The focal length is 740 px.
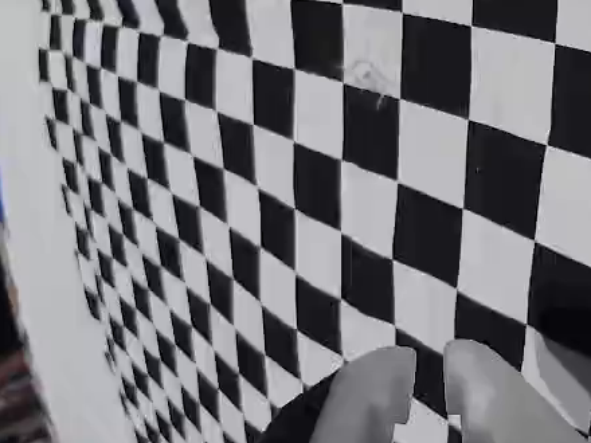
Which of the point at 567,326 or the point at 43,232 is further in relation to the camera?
the point at 43,232

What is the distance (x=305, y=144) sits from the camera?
196mm

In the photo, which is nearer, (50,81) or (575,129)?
(575,129)

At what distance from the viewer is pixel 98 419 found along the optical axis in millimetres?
501

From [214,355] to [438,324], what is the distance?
13.6 cm

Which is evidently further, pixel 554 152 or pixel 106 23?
pixel 106 23

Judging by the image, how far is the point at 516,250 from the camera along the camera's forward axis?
146 millimetres

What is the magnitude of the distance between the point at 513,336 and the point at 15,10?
37.5 centimetres

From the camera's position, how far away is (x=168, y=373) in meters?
0.343

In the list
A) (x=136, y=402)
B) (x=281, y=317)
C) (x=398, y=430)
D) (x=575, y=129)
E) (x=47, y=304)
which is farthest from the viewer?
(x=47, y=304)

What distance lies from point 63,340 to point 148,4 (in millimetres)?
332

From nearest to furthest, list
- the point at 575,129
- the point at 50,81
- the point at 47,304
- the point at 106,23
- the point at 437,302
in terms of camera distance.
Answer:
the point at 575,129 → the point at 437,302 → the point at 106,23 → the point at 50,81 → the point at 47,304

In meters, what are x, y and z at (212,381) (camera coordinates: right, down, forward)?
(-0.035, 0.066, 0.297)

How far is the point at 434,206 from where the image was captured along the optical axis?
0.162 meters

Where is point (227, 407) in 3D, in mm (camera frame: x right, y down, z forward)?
(-29, 75, 292)

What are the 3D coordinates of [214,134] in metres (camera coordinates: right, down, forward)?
(-0.027, -0.028, 0.236)

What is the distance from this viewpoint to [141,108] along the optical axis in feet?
0.902

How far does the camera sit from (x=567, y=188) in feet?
0.431

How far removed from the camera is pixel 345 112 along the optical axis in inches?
7.04

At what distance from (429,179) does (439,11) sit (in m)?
0.038

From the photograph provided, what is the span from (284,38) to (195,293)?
12.8 centimetres

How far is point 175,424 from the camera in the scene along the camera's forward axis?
359 mm

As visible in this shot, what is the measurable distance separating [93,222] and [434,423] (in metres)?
0.239
